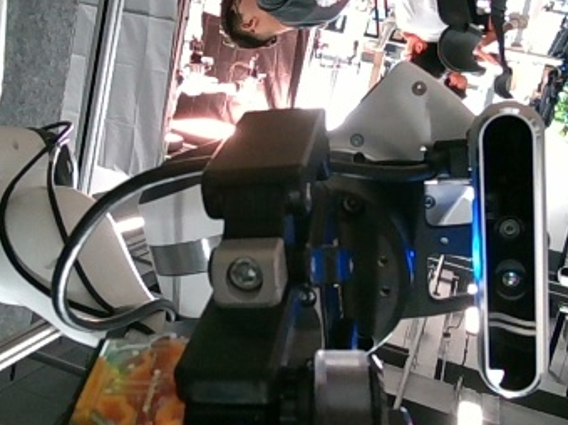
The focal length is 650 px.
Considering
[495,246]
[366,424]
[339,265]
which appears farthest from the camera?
[339,265]

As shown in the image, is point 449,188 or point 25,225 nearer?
point 449,188

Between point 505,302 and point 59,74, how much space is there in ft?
4.58

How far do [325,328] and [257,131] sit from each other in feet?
0.24

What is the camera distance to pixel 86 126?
146.3cm

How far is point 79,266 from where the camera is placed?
0.48 m

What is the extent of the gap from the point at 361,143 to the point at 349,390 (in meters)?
0.16

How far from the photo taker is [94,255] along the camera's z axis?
48.6cm

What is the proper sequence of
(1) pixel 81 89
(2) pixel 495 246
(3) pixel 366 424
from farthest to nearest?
(1) pixel 81 89 → (2) pixel 495 246 → (3) pixel 366 424

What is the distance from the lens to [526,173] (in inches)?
8.36

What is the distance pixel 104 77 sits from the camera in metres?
1.47

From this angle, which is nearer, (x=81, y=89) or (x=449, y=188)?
(x=449, y=188)

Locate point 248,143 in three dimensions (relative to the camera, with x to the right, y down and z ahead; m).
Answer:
(-0.009, -0.018, 0.167)

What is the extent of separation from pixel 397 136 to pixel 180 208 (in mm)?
102

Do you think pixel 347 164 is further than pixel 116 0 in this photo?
No

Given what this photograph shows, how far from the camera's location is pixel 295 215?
0.506 feet

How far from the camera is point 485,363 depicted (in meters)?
0.23

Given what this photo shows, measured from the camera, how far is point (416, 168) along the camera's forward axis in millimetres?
246

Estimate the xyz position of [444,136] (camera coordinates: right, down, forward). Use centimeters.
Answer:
(6.6, -3.2, 26.8)

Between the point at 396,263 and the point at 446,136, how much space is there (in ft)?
0.19

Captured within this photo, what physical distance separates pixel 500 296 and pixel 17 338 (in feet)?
4.43

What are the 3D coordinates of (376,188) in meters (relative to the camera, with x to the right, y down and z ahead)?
(0.036, -0.010, 0.258)

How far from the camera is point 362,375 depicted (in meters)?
0.14
